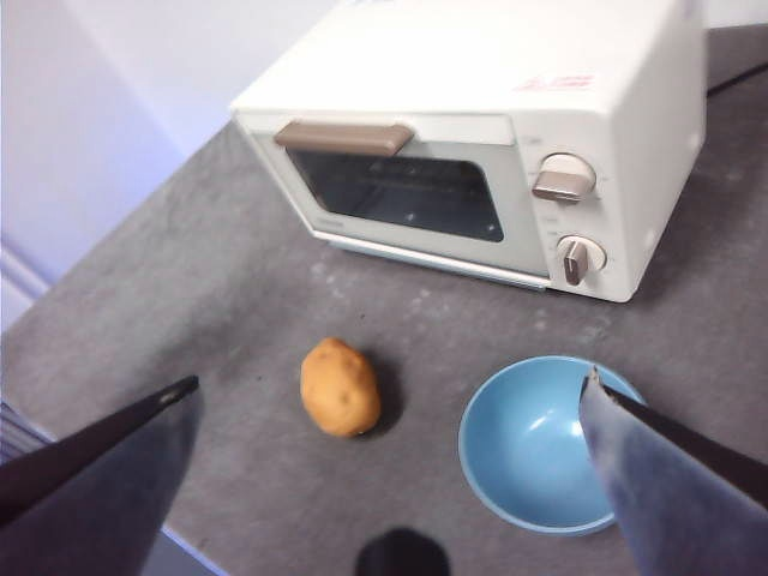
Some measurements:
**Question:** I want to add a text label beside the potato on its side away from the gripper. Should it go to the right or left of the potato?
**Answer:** left

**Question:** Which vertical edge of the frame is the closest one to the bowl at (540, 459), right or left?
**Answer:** right

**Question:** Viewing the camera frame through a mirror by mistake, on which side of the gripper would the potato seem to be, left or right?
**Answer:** right

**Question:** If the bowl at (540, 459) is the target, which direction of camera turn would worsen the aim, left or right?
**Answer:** left

